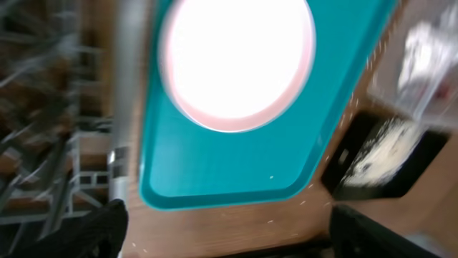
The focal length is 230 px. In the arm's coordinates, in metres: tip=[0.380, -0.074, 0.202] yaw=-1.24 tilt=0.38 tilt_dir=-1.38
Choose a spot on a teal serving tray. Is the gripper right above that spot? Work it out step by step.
Teal serving tray: pixel (209, 168)
Spot straight below the gripper: (162, 76)
Offset right in the image ≈ 0.051 m
Offset up in the image ≈ -0.149 m
Image right, in the arm's axes = (cos(yaw), sin(yaw)) = (cos(-1.24), sin(-1.24)) = (0.325, -0.946)
Image up, in the arm's axes = (-sin(yaw), cos(yaw)) = (0.946, 0.325)
Move = offset right · image right + offset up · image up = 0.051 · (0.325, -0.946) + (-0.149) · (0.946, 0.325) = (-0.124, -0.097) m
Goal = tip + move = (0.380, -0.074) + (-0.124, -0.097) = (0.256, -0.171) m
Length of the move = √((-0.124)² + (-0.097)²) = 0.157 m
Lined up (within 0.02 m)? 0.157 ≥ 0.02, so no
